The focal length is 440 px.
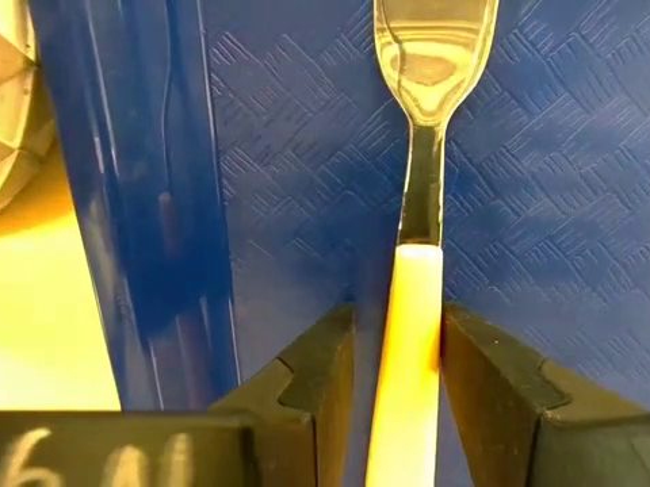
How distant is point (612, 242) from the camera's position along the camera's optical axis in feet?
0.322

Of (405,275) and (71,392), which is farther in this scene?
(71,392)

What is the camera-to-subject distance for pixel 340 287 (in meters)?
0.109

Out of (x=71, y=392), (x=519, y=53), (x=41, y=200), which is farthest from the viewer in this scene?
(x=71, y=392)

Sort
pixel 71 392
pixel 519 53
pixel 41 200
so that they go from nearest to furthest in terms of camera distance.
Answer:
1. pixel 519 53
2. pixel 41 200
3. pixel 71 392

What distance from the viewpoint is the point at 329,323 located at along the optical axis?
9.1 cm

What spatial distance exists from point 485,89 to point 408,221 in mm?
32

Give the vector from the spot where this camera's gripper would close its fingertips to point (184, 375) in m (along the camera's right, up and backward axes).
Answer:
(-0.054, -0.012, -0.002)

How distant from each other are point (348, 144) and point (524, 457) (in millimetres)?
68

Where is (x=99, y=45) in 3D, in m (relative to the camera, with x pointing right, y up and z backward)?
(-0.040, 0.035, -0.081)

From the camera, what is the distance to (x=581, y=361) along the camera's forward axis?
0.110 meters

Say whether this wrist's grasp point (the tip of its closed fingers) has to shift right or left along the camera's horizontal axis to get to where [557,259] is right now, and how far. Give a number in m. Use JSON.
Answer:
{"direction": "right", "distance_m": 0.036}

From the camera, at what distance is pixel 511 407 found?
0.065 meters

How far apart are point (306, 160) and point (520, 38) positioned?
0.168 feet

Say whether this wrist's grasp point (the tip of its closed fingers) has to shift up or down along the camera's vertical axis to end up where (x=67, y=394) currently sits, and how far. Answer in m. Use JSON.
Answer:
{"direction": "down", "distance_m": 0.024}

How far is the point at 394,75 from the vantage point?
8.8 cm

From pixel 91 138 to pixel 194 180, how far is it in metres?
0.021

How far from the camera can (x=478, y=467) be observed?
0.259 ft

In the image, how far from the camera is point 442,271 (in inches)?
3.78

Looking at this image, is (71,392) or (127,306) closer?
(127,306)

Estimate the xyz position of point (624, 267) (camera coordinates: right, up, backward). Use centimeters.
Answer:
(7.3, -0.6, -10.0)

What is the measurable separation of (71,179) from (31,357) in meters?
0.070

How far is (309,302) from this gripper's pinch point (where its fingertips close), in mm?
24

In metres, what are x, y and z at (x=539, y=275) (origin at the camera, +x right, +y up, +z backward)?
(0.053, -0.008, -0.103)

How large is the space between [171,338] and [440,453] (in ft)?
0.268

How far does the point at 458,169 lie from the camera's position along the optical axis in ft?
0.316
